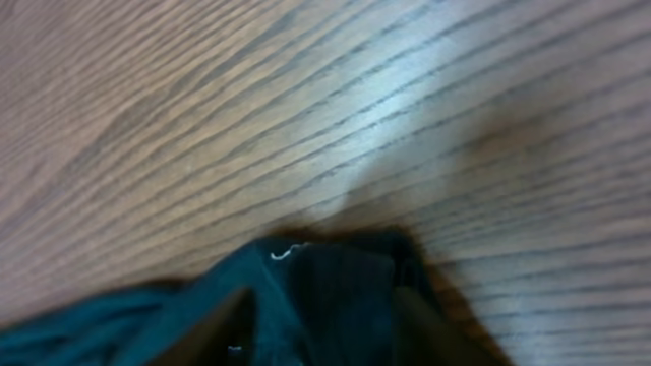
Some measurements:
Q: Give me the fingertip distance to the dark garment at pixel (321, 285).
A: Distance is 28mm.
